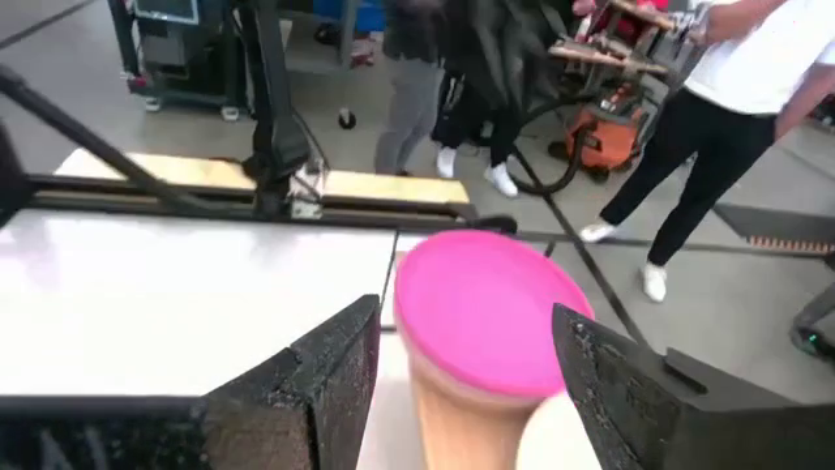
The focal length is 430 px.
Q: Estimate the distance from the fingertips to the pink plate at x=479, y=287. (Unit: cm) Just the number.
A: 29.8
